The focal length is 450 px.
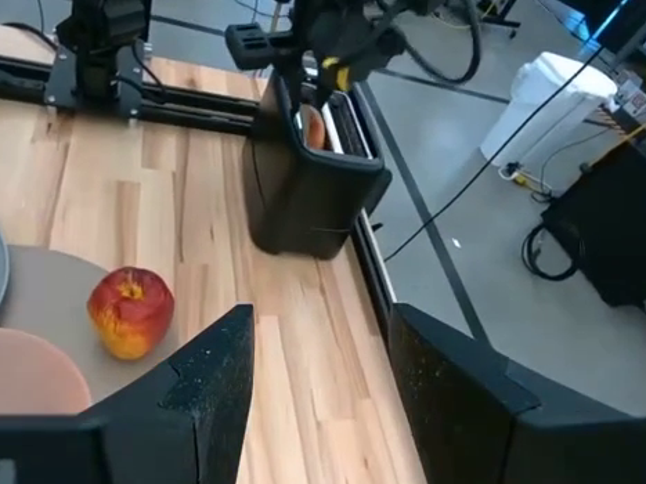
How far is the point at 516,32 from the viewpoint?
495.6 cm

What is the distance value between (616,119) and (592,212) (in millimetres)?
2101

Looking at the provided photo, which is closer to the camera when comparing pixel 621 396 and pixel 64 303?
pixel 64 303

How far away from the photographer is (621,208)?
2272mm

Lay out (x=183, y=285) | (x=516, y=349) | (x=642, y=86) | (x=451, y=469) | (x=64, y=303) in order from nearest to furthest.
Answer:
1. (x=451, y=469)
2. (x=64, y=303)
3. (x=183, y=285)
4. (x=516, y=349)
5. (x=642, y=86)

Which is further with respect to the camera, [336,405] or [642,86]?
[642,86]

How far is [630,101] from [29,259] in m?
4.933

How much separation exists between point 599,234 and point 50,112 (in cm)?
250.9

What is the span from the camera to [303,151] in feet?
1.576

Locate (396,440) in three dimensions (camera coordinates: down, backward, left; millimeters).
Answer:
(215, -491, -78)

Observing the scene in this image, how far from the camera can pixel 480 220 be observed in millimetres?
2461

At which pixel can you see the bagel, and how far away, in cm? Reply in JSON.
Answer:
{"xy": [317, 127], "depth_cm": 52.0}

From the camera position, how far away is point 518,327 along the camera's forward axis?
2.038 metres

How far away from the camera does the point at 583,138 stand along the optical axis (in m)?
3.572

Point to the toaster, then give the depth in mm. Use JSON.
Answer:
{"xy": [309, 179], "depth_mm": 490}

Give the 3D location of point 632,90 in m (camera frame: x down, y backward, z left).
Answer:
(-1.369, -4.273, -2.784)

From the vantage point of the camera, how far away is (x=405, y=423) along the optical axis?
0.509m

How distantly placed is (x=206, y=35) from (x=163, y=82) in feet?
7.342

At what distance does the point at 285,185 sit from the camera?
1.646ft
